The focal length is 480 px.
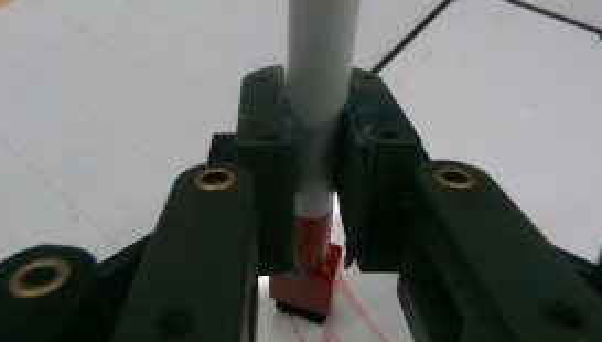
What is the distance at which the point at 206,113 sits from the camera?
18.4cm

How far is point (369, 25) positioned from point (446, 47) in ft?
0.123

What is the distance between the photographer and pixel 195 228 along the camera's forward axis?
0.066 m

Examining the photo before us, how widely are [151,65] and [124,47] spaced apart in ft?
0.063

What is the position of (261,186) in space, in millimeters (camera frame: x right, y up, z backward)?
(-7, -3, -83)

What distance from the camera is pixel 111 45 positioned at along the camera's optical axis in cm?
21.0

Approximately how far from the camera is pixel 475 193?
0.075 meters

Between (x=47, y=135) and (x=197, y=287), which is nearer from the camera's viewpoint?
(x=197, y=287)

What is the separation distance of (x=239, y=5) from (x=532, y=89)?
0.446 feet

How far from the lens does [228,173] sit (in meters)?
0.078

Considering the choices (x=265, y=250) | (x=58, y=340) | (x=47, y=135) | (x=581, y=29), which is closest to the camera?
(x=58, y=340)

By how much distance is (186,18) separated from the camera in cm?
22.2

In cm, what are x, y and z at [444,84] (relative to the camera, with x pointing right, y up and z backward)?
(5.6, 3.4, -18.8)

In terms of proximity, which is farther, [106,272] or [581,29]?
[581,29]

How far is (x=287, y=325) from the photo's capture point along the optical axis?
0.432 ft

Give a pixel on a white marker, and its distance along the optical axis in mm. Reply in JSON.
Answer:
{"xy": [325, 16], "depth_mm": 82}

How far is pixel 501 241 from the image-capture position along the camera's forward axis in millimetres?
64

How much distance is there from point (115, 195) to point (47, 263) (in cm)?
10.2
